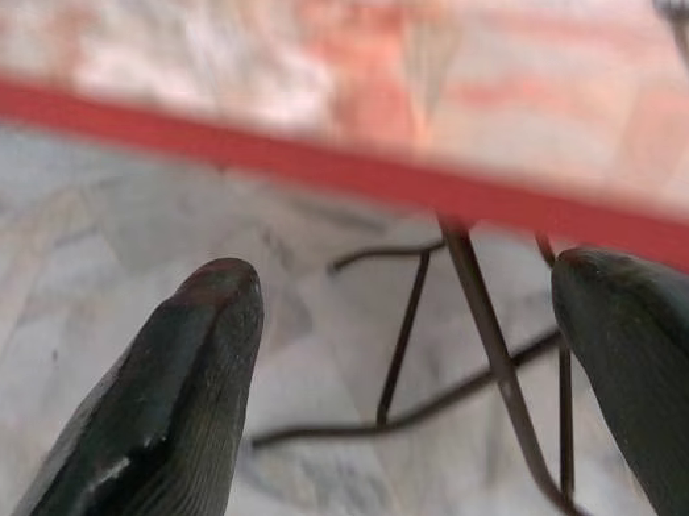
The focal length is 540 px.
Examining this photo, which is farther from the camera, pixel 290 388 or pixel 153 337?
pixel 290 388

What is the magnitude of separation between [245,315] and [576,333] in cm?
6.0

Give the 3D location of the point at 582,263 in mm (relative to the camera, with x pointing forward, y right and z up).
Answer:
(115, 52, -1)

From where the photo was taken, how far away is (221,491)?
0.075 meters

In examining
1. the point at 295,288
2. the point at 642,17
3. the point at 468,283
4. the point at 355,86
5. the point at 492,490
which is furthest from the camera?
the point at 295,288

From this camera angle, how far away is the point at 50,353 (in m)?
0.961

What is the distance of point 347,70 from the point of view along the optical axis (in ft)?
0.594

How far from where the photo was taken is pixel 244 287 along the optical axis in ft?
0.298

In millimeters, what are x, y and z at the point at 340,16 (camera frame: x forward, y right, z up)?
(209, -2, 97)

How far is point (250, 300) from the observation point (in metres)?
0.094

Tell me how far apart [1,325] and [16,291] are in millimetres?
88

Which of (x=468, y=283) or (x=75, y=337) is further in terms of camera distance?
(x=75, y=337)

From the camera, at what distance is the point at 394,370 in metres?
0.956

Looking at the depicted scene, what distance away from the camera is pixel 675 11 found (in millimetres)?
210

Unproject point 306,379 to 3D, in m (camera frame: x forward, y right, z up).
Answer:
(0.940, -0.067, -0.213)

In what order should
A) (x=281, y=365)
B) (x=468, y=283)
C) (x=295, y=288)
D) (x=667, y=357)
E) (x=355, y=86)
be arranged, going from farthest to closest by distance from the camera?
1. (x=295, y=288)
2. (x=281, y=365)
3. (x=468, y=283)
4. (x=355, y=86)
5. (x=667, y=357)

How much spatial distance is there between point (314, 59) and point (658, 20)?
0.140 meters

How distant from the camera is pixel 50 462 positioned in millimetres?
60

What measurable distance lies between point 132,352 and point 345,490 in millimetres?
811

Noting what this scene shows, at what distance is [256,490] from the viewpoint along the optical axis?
2.624ft

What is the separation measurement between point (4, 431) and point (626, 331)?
3.331 ft

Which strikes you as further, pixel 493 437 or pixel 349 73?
pixel 493 437

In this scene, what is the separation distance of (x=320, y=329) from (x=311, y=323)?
0.024 m
